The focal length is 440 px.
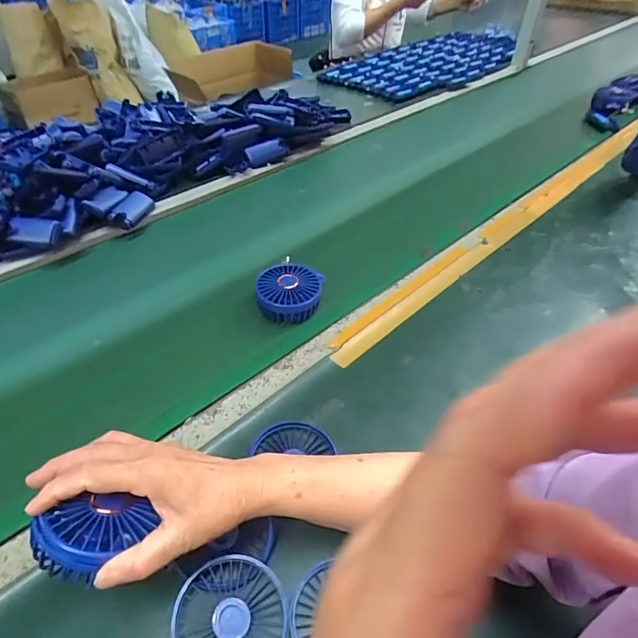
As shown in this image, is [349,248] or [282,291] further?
[349,248]

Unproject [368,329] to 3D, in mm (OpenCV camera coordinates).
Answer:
(62, 14, 564)

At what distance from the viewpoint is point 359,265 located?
78.9 centimetres

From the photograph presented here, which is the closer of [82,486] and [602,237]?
[82,486]

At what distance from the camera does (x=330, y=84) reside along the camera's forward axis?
125.2cm

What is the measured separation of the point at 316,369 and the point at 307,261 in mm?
280

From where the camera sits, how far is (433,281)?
24.97 inches

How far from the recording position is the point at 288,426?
1.503 feet

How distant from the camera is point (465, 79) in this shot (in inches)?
50.15

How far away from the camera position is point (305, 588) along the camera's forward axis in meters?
0.35

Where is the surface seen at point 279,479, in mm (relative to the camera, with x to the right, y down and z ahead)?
(-31, 122, 326)

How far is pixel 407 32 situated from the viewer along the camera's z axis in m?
1.61

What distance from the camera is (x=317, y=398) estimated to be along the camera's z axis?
1.618ft

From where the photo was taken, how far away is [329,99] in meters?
1.19

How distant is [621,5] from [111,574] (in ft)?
8.63

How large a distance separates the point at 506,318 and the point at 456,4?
1.62 m

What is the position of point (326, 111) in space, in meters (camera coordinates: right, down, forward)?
(0.016, -0.479, 1.046)

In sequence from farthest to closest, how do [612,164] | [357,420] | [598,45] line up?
1. [598,45]
2. [612,164]
3. [357,420]

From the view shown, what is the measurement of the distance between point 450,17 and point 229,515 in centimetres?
209.0

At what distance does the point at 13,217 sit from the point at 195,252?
28.2cm

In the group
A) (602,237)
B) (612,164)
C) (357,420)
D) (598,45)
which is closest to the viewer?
(357,420)

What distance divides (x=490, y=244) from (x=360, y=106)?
0.60 metres
